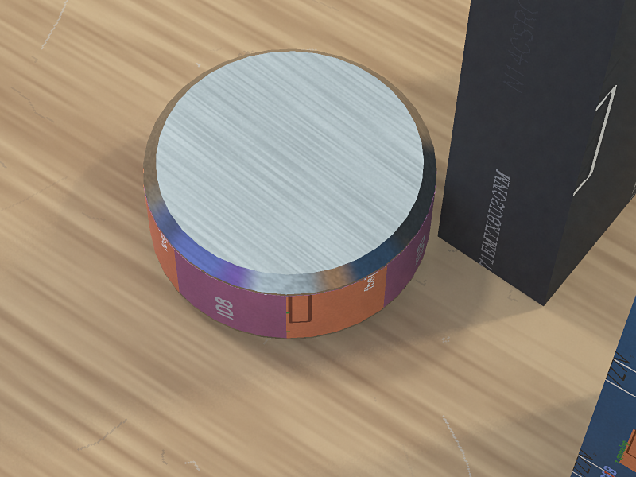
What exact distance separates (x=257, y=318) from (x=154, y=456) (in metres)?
0.048

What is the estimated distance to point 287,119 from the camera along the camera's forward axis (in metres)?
0.484

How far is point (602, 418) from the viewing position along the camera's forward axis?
37.7 cm

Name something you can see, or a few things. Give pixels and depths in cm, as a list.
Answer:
- can [289,192]: 47.1 cm

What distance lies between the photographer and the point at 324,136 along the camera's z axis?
48.1 centimetres

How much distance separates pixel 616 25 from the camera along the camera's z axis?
1.240 feet

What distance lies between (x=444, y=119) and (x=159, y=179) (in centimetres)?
10.3

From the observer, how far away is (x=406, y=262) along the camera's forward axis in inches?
18.76

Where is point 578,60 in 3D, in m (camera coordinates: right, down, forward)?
(0.062, -0.042, 0.396)

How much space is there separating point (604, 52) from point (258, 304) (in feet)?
0.424

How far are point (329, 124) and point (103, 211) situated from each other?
0.254 ft

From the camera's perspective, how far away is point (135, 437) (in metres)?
0.469

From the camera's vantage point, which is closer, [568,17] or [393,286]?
[568,17]

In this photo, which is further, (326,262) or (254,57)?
(254,57)

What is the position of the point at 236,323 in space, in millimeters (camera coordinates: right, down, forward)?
(-23, 24, 478)

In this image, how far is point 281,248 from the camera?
46.1 centimetres

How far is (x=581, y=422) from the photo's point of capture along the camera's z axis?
47.3cm

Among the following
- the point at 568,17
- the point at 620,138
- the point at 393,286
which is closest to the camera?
the point at 568,17
